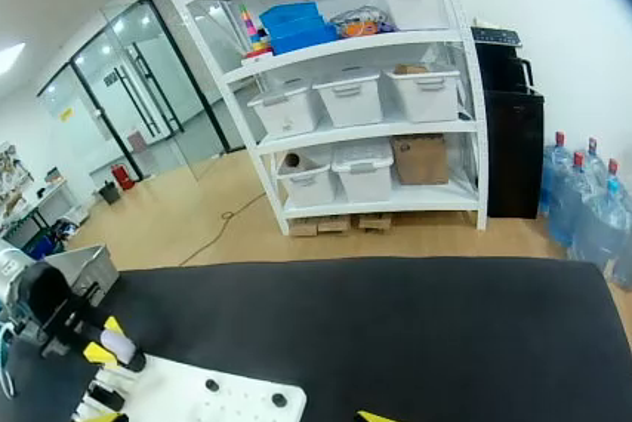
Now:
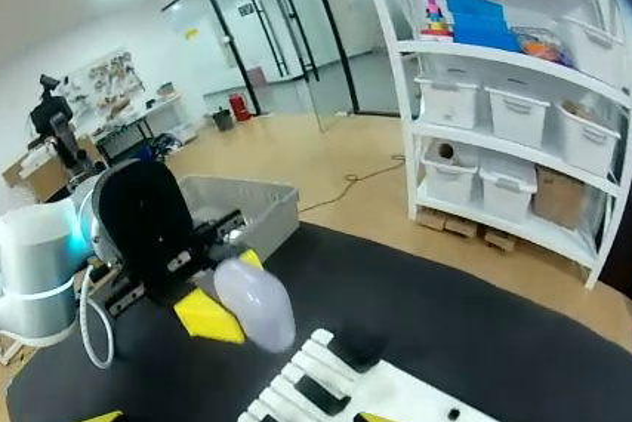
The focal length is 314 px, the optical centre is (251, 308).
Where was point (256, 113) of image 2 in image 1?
[139, 178]
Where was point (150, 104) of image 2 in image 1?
[40, 193]
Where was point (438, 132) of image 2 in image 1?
[282, 145]
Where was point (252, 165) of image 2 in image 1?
[139, 230]
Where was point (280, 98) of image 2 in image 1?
[159, 157]
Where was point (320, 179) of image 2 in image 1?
[199, 226]
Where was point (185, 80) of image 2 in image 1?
[69, 162]
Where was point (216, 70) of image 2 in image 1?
[95, 145]
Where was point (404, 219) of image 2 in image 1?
[280, 237]
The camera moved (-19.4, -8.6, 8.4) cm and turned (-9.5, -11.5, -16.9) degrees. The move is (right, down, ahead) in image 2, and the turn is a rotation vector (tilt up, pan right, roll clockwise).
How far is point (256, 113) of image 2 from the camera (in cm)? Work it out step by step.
Match in image 1: (139, 178)
Lens distortion: too large to triangulate
Depth by eye ≈ 398.3 cm
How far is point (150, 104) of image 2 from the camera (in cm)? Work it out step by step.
Match in image 1: (40, 193)
Lens distortion: too large to triangulate
Depth by eye ≈ 357.9 cm
